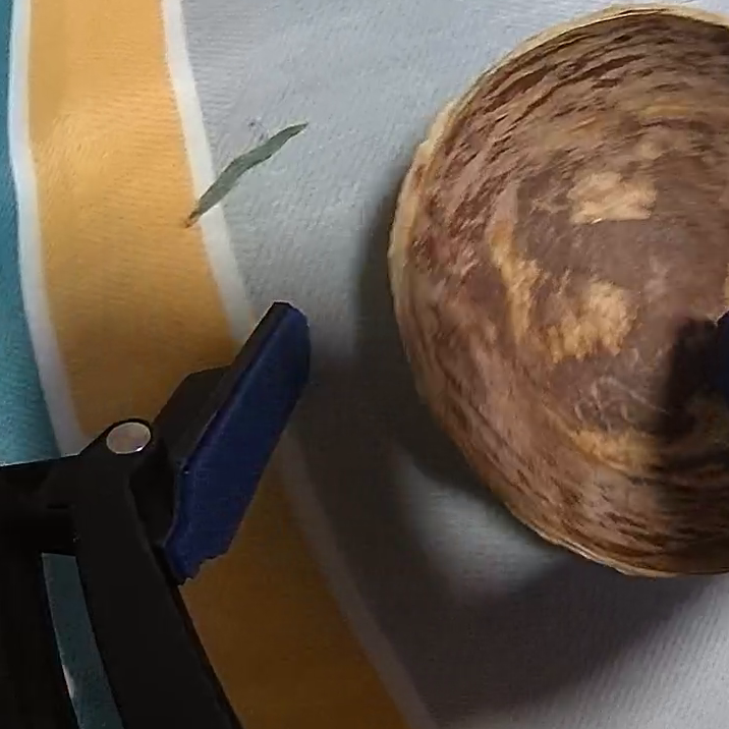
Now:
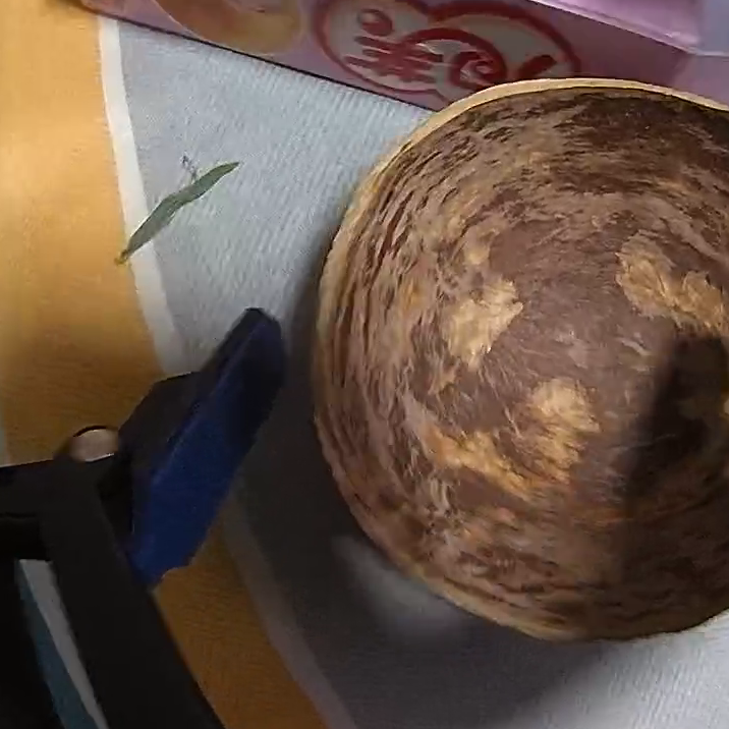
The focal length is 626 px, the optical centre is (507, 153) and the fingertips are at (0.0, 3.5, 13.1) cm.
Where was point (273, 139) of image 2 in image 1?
[342, 98]
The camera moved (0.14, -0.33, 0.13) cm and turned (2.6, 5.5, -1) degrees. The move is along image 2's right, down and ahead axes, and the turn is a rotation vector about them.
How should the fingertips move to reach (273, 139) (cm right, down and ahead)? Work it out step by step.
Match in image 1: (342, 98)
Lens distortion: too large to triangulate
Estimated depth ≈ 11.4 cm
Right of the camera ≈ -4.5 cm
Down from the camera ≈ -0.3 cm
From the fingertips = (right, down, depth) - fingertips = (-4.5, -0.3, 11.4) - (0.0, 3.5, 13.1) = (-4.5, -3.8, -1.7) cm
Is that point where the fingertips would close? no
